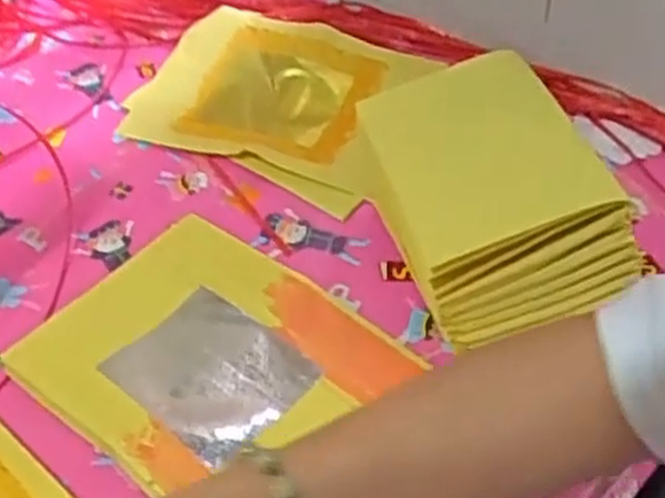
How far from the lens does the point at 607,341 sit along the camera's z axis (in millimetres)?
330

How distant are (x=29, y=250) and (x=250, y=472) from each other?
14.74 inches

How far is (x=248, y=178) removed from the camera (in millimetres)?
631

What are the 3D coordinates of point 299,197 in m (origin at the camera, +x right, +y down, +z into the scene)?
(-0.024, -0.037, 0.616)

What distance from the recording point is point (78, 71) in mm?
751

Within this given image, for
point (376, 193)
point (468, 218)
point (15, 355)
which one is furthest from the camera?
point (468, 218)

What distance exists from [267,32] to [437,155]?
18.6 centimetres

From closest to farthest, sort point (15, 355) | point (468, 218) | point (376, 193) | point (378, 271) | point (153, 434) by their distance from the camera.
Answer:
point (153, 434)
point (15, 355)
point (378, 271)
point (376, 193)
point (468, 218)

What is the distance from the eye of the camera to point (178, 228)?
572 mm

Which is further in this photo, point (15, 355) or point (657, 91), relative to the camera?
point (657, 91)

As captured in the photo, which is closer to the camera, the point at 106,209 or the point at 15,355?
the point at 15,355

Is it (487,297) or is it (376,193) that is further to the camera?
(376,193)

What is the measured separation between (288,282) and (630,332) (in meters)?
0.249

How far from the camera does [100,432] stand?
0.467m

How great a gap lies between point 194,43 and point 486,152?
27.0 centimetres

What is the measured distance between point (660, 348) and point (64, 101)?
0.558 m

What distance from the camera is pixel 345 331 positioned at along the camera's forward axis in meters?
0.516

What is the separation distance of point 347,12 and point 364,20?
0.019 m

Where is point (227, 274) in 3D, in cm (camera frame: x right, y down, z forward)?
(-6.7, 1.7, 55.0)

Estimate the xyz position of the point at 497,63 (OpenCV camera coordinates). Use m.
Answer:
(0.107, -0.121, 0.564)

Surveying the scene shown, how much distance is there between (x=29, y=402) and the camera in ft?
1.677

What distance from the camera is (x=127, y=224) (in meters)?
0.610

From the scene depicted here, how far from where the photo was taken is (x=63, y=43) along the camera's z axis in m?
0.766
